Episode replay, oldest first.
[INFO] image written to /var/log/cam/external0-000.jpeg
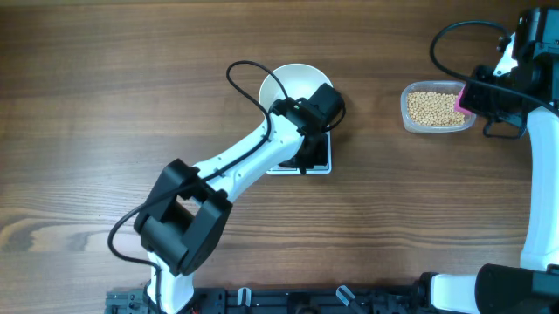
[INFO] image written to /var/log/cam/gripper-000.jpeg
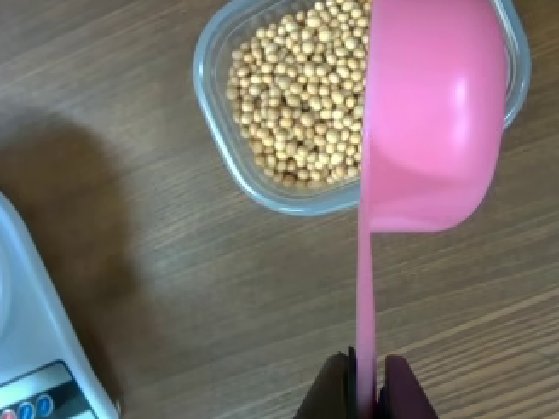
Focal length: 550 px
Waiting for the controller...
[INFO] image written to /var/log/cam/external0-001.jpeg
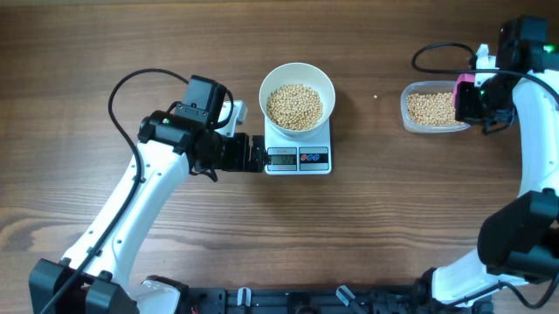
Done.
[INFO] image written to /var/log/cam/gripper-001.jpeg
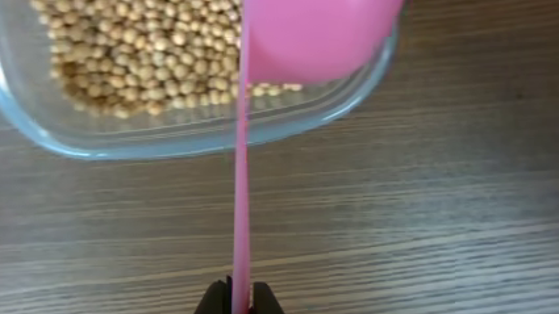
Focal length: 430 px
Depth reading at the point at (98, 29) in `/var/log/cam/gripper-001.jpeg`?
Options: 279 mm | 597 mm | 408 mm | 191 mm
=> 191 mm
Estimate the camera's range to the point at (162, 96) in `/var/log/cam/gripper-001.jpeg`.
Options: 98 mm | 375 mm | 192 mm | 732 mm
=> 192 mm
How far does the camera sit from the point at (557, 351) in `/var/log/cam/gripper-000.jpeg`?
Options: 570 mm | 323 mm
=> 323 mm
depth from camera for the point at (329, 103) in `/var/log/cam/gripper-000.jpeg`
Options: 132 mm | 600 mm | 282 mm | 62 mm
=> 282 mm
